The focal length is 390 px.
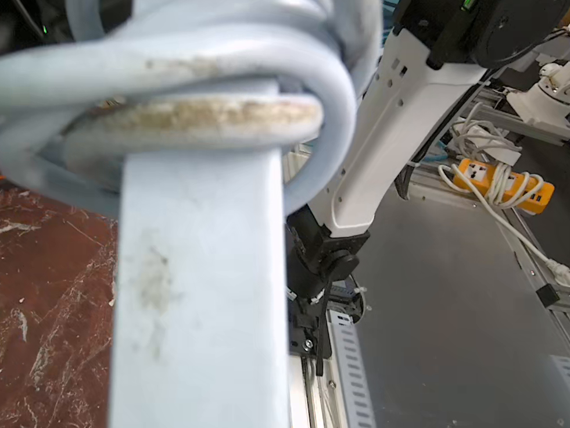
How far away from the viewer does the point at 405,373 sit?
22.51 inches

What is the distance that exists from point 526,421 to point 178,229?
68.8cm

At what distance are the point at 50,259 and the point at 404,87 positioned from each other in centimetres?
41.6

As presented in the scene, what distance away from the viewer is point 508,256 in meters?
0.855

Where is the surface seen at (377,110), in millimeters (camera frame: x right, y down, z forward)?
(74, -83, 360)

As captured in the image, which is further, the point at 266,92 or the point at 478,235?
the point at 478,235

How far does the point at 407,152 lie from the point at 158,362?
359 millimetres

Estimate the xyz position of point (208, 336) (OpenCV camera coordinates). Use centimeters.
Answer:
(-1.2, 1.8, 6.0)

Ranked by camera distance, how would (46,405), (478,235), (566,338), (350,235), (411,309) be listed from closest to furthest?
1. (46,405)
2. (350,235)
3. (411,309)
4. (566,338)
5. (478,235)

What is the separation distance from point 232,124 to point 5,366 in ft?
1.390

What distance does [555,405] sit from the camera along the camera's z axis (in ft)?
2.150

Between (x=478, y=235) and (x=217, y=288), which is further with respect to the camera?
(x=478, y=235)

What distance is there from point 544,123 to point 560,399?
0.826 m

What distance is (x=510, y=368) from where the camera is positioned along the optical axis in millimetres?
662

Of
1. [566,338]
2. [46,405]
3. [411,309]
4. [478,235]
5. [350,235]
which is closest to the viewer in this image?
[46,405]

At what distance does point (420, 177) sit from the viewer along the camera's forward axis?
911 millimetres

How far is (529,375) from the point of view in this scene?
2.207 feet

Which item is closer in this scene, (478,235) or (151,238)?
(151,238)

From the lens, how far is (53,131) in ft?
0.203

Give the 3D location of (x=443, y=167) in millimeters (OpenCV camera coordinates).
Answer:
(328, -96, 953)

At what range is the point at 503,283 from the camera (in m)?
0.794

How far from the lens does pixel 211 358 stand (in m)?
0.059

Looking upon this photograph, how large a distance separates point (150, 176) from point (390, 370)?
1.839 ft
